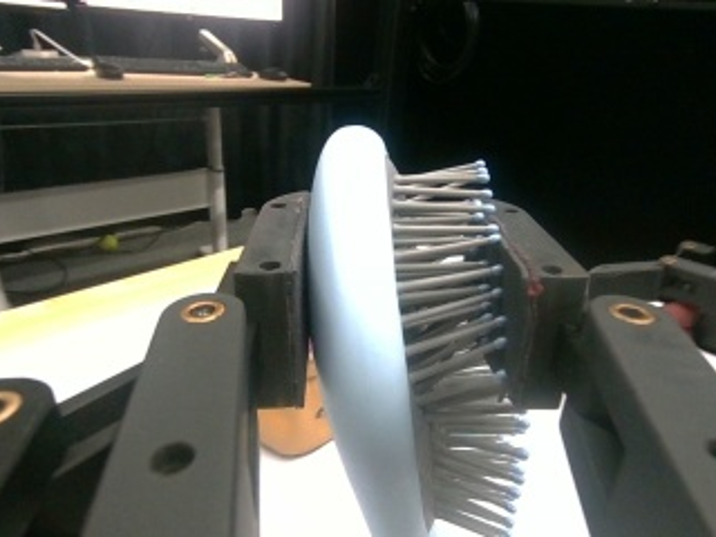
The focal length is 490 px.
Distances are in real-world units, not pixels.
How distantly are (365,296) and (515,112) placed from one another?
1.405 meters

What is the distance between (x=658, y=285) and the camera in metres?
0.264

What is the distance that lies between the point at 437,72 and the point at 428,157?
26.6 centimetres

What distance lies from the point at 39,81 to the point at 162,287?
0.898 metres

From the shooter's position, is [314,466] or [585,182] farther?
[585,182]

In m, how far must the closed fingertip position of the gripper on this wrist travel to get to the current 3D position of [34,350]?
0.368

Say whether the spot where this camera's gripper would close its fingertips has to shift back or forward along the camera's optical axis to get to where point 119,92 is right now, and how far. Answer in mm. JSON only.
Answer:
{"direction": "forward", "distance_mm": 932}

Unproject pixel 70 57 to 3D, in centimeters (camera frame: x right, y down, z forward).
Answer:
(-79.5, -58.5, 134.7)

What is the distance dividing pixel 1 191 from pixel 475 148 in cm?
145.3

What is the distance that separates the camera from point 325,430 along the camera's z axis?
0.296 m

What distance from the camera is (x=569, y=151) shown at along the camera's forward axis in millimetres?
1250

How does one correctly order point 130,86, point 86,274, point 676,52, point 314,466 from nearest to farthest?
point 314,466
point 676,52
point 130,86
point 86,274

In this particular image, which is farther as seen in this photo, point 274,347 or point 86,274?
point 86,274

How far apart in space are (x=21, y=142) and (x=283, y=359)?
69.61 inches

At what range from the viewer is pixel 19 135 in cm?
147.0

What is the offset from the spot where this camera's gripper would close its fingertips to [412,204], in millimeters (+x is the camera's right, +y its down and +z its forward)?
(6, -10, 4)

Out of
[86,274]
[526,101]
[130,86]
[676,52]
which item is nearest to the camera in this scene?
[676,52]

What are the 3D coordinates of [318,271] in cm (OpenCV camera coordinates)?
(-0.7, 0.1, 9.0)

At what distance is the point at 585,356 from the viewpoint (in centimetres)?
8.0

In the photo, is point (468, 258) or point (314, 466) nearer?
point (468, 258)

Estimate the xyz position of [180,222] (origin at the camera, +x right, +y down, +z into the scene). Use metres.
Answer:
(-0.820, -0.211, 2.251)

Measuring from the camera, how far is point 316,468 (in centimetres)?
29.0

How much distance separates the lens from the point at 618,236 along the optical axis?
120.2 cm

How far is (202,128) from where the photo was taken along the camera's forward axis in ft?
6.161

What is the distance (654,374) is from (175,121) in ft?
6.431

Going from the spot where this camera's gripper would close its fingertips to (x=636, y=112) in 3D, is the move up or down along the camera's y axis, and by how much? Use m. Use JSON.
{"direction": "up", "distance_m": 0.354}

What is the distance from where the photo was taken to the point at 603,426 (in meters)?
0.075
